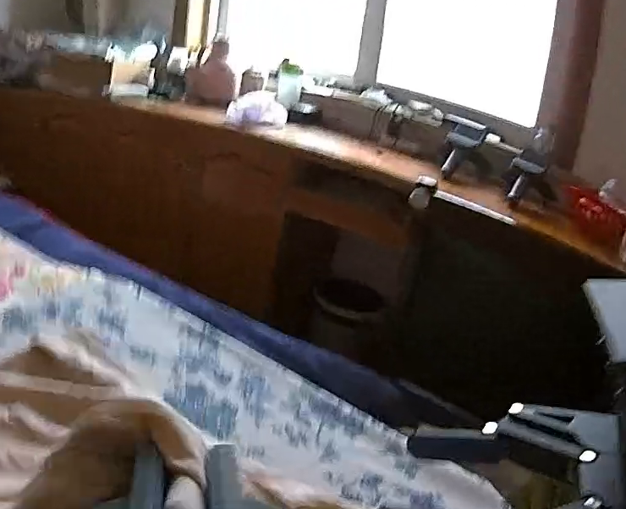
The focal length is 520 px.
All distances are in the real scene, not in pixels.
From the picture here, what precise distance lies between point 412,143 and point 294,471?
4.484ft

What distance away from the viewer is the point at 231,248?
5.115ft

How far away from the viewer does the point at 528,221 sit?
120.5 centimetres

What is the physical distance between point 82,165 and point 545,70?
5.234 feet

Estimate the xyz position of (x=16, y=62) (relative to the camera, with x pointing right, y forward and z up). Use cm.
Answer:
(-115.0, 180.4, 84.3)

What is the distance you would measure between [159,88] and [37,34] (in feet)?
2.010

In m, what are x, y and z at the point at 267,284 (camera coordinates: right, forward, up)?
(-0.133, 1.532, -0.087)

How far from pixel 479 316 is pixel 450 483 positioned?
52.6 centimetres

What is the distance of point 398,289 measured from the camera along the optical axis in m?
0.897

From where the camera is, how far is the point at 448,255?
0.835 metres

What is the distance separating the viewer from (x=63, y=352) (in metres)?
0.360

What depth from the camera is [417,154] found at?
1569mm

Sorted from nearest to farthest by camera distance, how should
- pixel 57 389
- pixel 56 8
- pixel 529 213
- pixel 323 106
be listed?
pixel 57 389 < pixel 529 213 < pixel 323 106 < pixel 56 8

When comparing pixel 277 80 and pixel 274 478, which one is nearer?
pixel 274 478

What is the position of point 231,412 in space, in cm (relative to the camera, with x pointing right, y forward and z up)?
(-5.9, 37.5, -11.8)

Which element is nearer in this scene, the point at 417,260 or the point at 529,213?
the point at 417,260

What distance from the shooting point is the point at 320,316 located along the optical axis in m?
1.506

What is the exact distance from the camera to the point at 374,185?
135.9cm

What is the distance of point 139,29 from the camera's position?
1.880m

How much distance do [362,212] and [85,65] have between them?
1094mm

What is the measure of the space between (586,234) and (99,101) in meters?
1.556

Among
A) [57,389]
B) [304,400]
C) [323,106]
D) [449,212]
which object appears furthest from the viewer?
[323,106]
